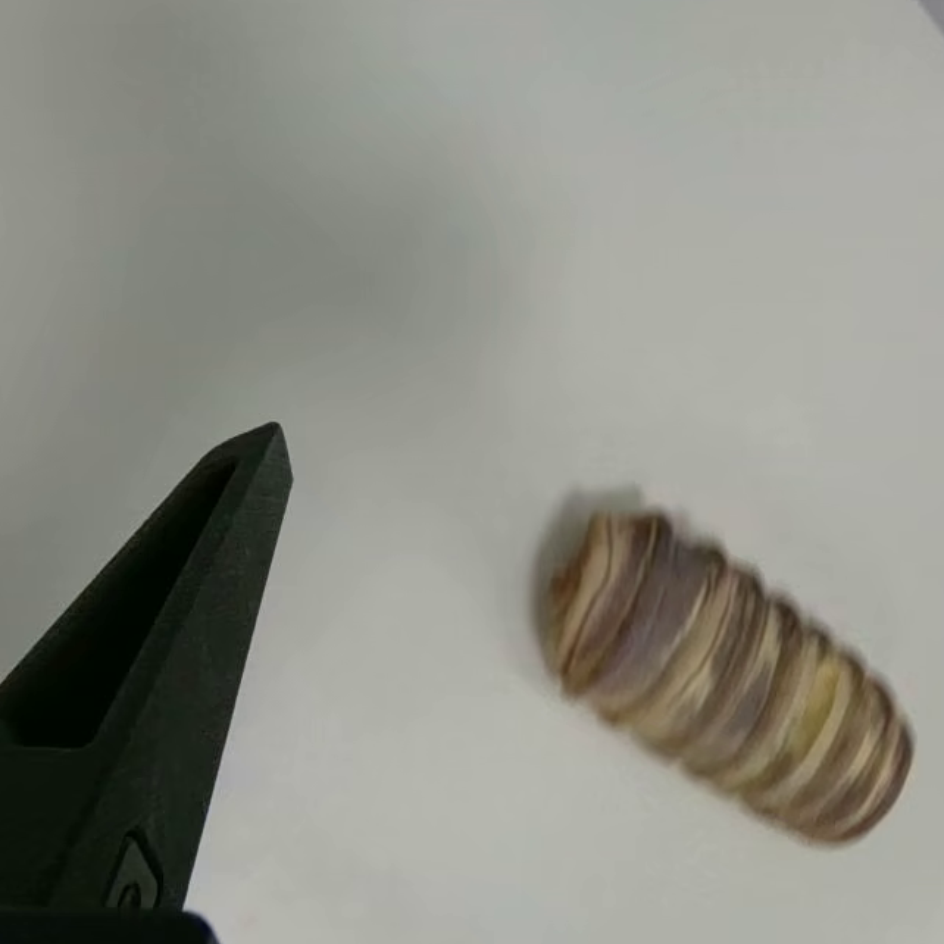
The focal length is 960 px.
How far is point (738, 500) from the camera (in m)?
0.369
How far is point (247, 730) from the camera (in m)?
0.289
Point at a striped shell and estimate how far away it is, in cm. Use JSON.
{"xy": [725, 677], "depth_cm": 31.2}
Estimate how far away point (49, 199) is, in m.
0.272
